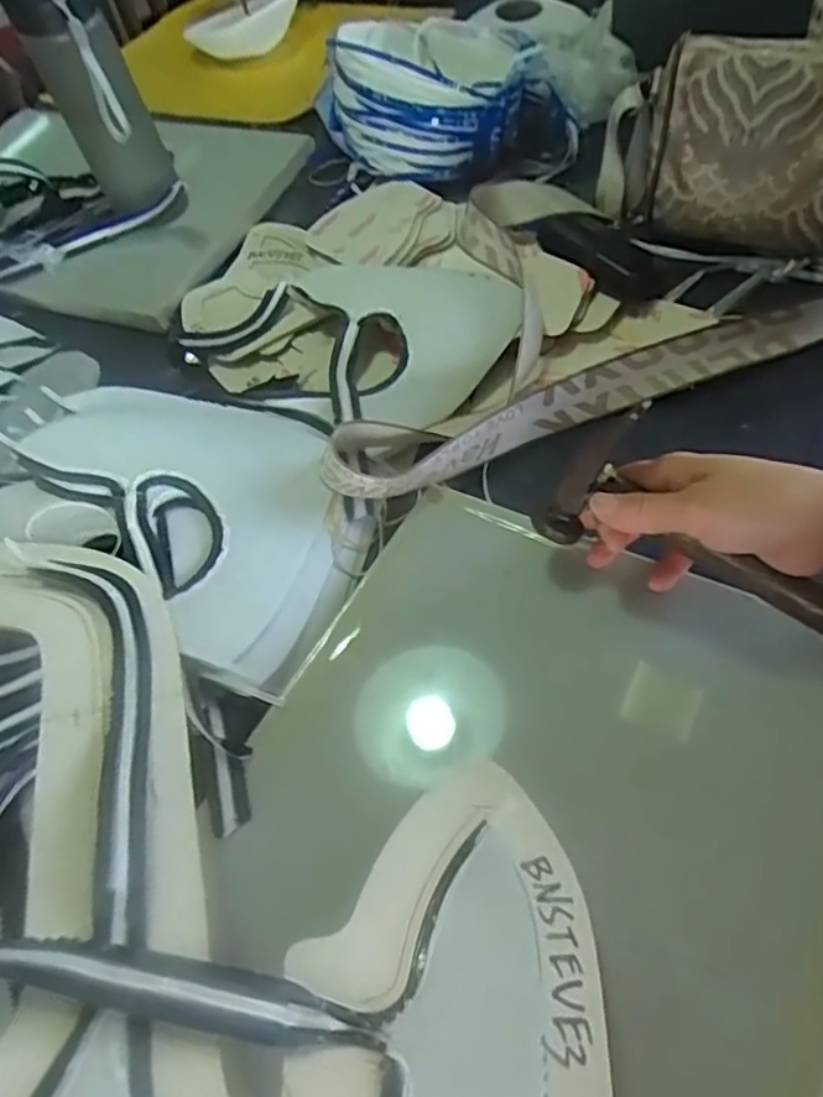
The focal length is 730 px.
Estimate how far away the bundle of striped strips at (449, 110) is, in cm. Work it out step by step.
Edges: (322, 120), (571, 112)
True span ≈ 24.3 cm
Span in pixels = √((571 − 322)² + (120 − 112)²) = 249 px
Depth = focal length × true span ÷ span in pixels = 730 × 24.3 ÷ 249 = 71.2 cm
